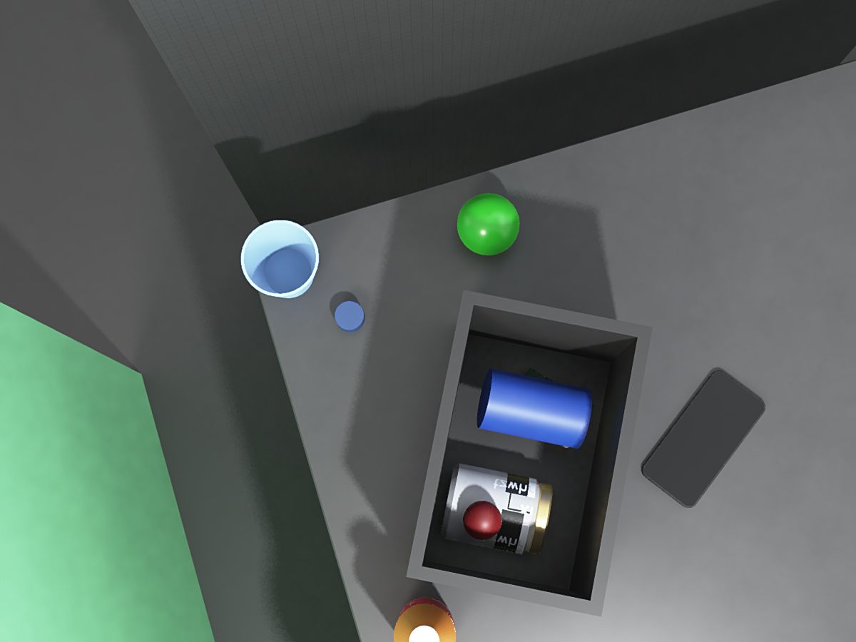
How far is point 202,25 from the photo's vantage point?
135.8cm

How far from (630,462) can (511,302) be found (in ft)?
1.018

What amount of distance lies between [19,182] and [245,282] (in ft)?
1.480

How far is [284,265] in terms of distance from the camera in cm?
161.2

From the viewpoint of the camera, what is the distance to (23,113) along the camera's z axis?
95.53 inches

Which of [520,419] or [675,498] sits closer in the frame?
[520,419]

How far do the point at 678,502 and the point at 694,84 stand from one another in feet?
2.787

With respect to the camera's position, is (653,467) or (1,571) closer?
(1,571)

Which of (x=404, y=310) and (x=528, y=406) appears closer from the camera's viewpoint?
(x=528, y=406)

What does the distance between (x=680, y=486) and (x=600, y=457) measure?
12.7 centimetres

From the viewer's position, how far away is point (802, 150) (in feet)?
5.361

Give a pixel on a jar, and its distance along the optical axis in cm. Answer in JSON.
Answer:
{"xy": [511, 501], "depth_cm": 148.4}

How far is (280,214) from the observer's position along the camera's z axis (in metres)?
2.167

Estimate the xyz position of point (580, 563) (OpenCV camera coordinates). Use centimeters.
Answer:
(17.1, 27.2, 149.2)

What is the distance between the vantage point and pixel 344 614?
2.288 m

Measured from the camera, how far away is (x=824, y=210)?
1.622 metres

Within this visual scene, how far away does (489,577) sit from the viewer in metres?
1.428

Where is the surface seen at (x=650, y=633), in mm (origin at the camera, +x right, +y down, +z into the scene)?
(259, 363, 1548)
